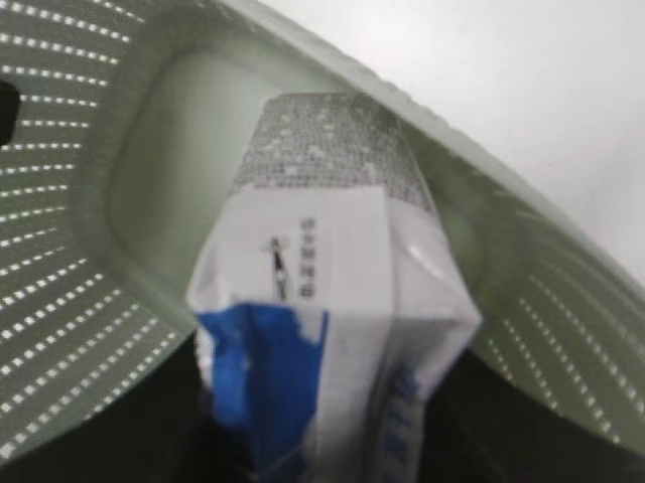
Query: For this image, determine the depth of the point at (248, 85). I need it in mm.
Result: I'd say 270 millimetres.
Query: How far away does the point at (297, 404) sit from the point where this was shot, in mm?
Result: Approximately 69 millimetres.
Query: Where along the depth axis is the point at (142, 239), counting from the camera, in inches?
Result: 11.8 inches.
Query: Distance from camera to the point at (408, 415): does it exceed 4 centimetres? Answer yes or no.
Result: yes
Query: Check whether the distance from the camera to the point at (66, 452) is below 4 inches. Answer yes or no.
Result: yes
